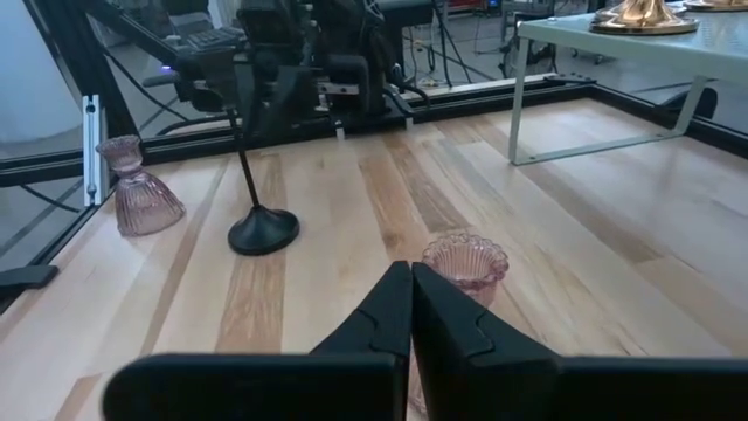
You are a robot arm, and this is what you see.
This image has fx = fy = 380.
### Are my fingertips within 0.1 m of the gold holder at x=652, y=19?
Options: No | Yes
No

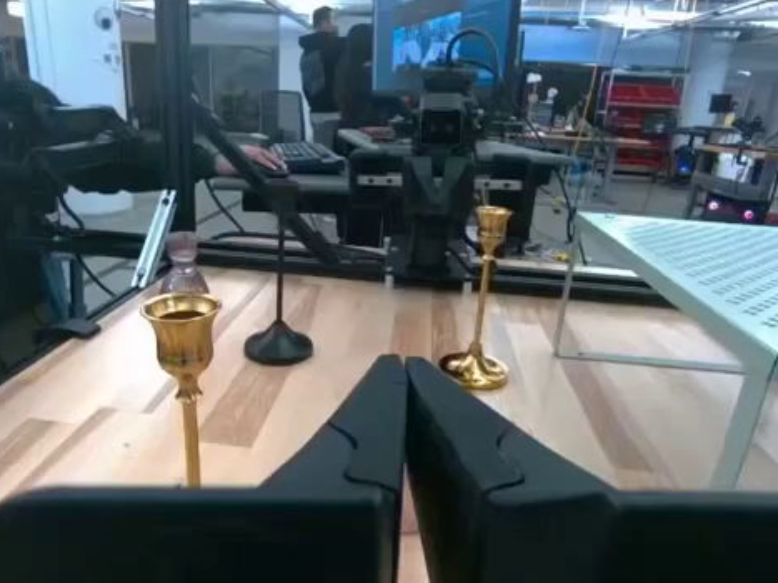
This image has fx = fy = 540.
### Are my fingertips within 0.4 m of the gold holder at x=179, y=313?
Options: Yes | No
Yes

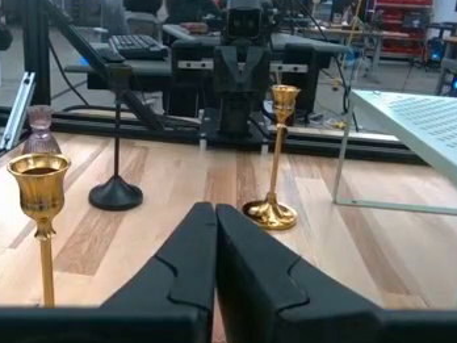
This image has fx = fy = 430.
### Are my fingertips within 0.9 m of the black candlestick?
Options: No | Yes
Yes

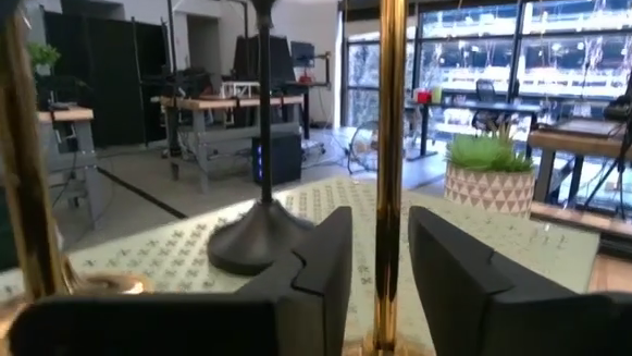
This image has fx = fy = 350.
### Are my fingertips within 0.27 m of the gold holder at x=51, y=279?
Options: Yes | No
Yes

